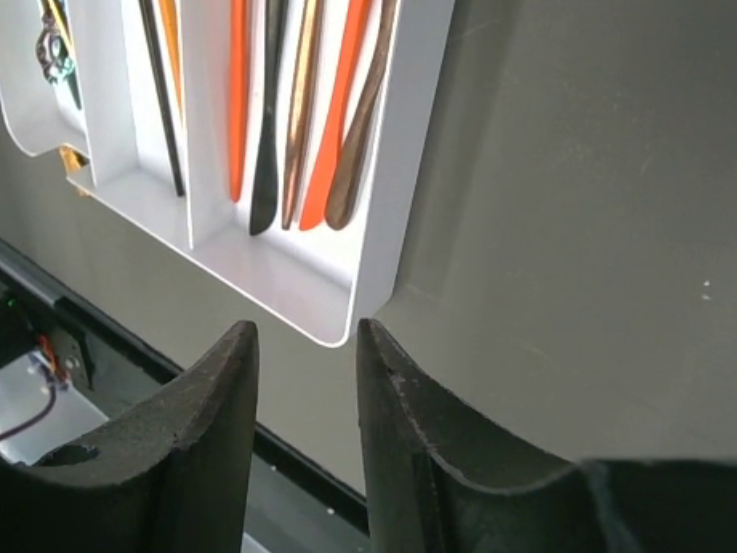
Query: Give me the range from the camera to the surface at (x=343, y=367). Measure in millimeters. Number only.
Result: 352
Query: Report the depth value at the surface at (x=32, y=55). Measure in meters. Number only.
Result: 0.357
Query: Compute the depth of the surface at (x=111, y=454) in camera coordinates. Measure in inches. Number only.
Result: 2.8
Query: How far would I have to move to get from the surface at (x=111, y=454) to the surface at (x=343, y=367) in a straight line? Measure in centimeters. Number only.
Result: 28.3
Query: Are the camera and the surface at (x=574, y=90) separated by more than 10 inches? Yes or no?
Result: No.
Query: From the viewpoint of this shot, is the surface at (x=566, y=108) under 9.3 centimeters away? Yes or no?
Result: No.
